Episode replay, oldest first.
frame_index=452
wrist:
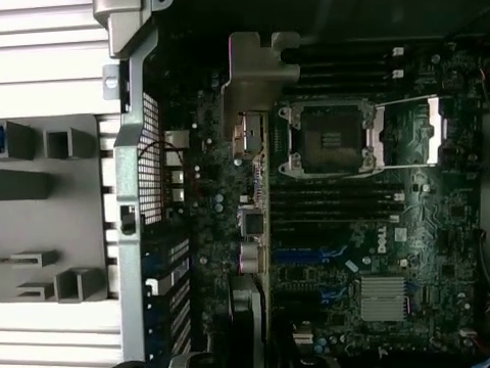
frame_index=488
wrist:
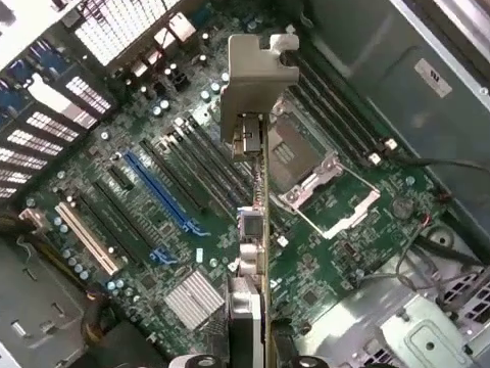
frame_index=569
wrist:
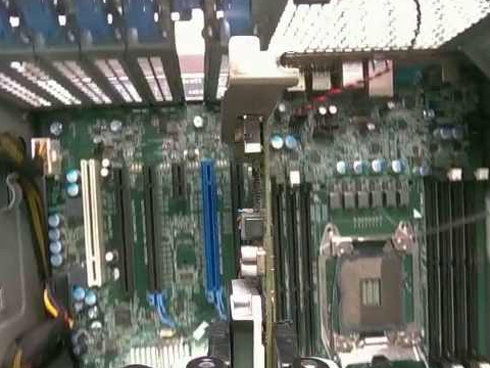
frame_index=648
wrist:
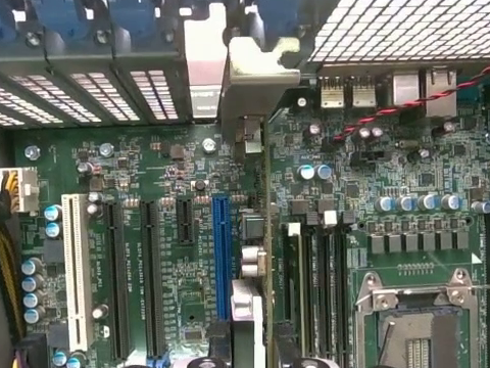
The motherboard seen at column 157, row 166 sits 23.3 cm from the camera.
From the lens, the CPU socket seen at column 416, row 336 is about 24.0 cm away.
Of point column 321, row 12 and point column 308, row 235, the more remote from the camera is point column 308, row 235.
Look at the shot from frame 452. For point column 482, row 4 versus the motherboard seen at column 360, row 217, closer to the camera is point column 482, row 4.
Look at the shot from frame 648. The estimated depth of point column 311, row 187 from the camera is 24.1 cm.
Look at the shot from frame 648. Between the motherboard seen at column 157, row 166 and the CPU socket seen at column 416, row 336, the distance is 18.6 cm.
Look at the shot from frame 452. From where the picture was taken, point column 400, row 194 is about 38.9 cm away.
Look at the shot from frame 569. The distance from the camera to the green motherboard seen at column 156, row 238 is 28.1 cm.
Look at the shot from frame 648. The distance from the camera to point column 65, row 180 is 22.8 cm.
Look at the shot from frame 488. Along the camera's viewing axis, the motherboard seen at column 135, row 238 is 39.2 cm out.
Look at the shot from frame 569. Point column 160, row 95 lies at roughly 26.7 cm from the camera.
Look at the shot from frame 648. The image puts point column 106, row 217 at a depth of 22.5 cm.
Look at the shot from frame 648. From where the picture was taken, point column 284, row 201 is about 23.9 cm away.
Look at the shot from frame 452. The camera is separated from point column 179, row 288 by 35.6 cm.
